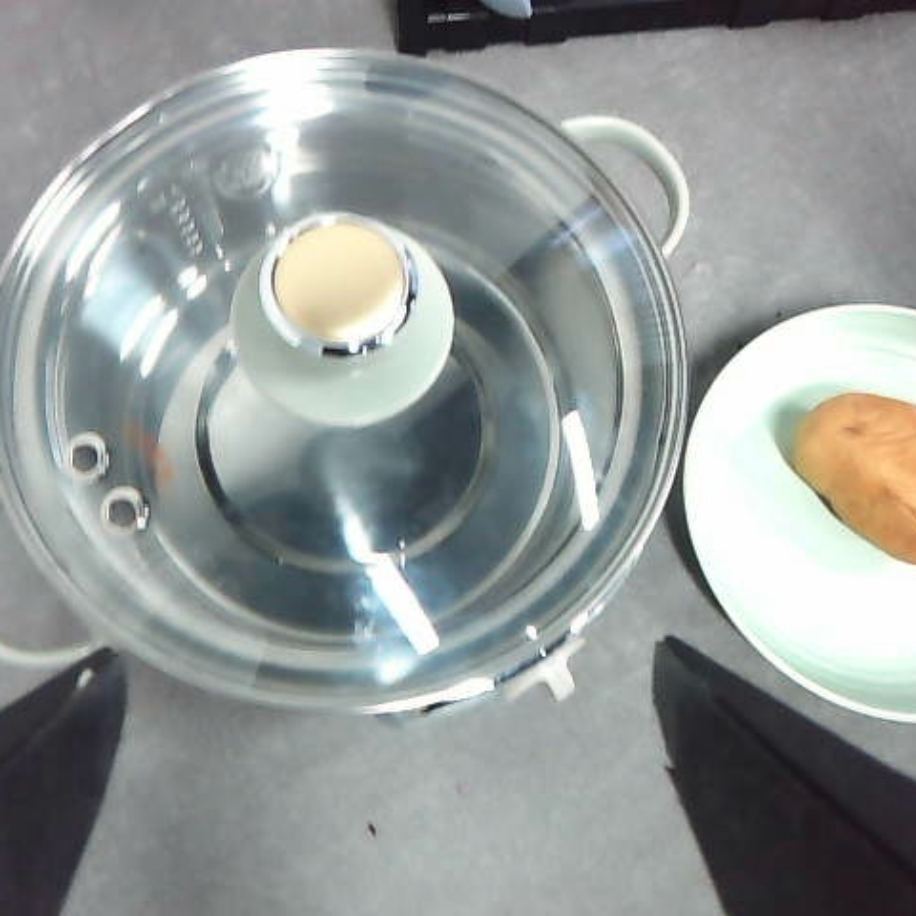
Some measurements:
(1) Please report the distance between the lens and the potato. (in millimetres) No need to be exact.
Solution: 399
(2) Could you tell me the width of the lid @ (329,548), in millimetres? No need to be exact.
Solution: 241
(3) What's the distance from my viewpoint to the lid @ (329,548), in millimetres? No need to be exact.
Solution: 396
